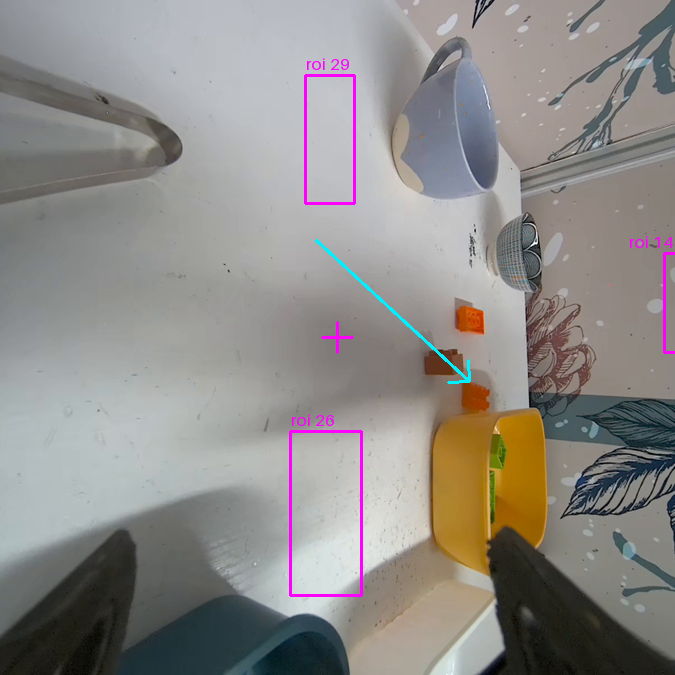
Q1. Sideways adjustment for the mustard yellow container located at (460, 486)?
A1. 15.4 cm right

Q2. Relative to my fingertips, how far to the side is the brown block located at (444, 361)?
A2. 14.5 cm right

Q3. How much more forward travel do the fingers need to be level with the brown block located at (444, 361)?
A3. 28.6 cm

